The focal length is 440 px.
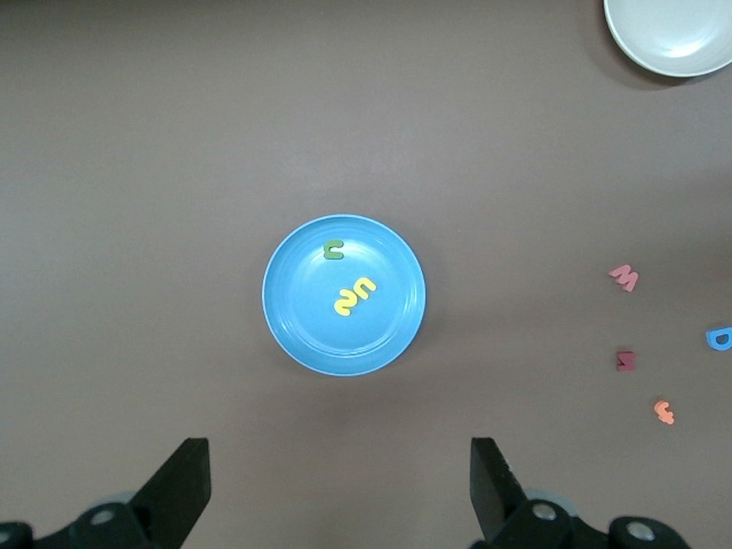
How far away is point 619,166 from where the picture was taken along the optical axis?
1.807 ft

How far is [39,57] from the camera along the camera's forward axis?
1.742 feet

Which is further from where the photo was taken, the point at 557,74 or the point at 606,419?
the point at 606,419

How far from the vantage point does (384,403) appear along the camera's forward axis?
0.574 meters

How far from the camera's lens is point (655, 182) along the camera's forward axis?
21.77 inches

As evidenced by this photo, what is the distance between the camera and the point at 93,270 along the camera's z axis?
555 millimetres

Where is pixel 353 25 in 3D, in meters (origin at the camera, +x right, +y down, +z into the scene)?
(-0.019, -0.307, 0.532)

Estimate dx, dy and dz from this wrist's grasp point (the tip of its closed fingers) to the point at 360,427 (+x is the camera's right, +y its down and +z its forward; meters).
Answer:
(-0.001, 0.130, 0.413)

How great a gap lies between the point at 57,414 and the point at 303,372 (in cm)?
32.6

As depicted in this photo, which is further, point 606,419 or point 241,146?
point 606,419

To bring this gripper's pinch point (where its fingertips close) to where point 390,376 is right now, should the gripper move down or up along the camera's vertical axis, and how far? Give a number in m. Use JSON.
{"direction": "down", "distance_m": 0.063}

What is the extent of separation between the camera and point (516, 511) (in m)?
0.107

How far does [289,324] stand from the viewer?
55.1 cm

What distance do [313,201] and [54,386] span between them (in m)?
0.412

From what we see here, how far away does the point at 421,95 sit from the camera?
1.772 ft

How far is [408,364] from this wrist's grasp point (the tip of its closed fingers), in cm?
41.3

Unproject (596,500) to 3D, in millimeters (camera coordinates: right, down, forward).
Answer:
(305, 297, 590)

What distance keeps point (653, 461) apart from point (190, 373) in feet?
2.041

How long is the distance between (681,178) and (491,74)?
0.897 ft

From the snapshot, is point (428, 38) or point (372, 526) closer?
point (428, 38)

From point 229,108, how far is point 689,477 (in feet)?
2.514

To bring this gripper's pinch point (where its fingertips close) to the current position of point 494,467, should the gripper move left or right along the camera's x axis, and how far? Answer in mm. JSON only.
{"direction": "right", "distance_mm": 46}

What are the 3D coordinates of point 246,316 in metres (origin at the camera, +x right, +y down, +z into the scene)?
(-0.156, 0.046, 0.562)

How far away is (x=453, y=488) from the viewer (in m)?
0.586

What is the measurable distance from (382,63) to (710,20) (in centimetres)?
40.1
